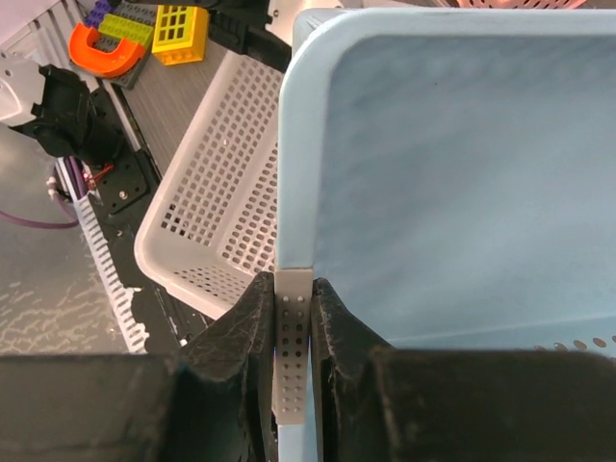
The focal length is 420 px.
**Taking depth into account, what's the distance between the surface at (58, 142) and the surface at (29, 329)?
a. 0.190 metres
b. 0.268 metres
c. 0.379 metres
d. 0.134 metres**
b

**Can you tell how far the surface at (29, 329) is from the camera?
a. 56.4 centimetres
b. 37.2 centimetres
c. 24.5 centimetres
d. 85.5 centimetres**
a

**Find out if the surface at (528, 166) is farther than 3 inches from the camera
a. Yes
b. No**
a

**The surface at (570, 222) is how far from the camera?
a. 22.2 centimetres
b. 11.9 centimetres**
a

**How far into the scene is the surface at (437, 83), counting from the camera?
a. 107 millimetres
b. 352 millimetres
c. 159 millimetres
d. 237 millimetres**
c

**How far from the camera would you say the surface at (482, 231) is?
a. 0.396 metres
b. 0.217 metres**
b

